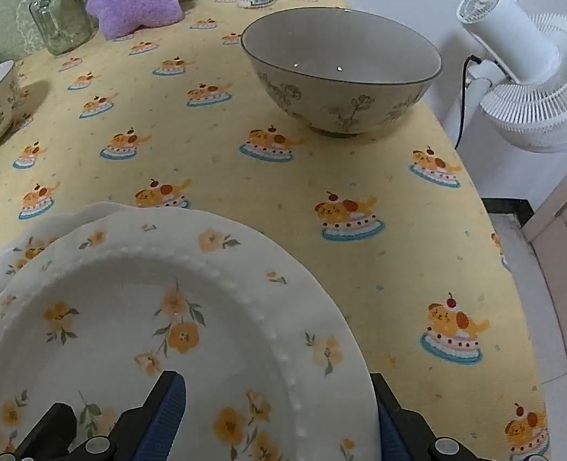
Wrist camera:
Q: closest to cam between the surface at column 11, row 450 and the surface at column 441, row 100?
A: The surface at column 11, row 450
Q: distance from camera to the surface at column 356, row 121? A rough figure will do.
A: 18 centimetres
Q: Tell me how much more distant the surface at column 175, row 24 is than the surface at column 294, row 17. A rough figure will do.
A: 15 centimetres
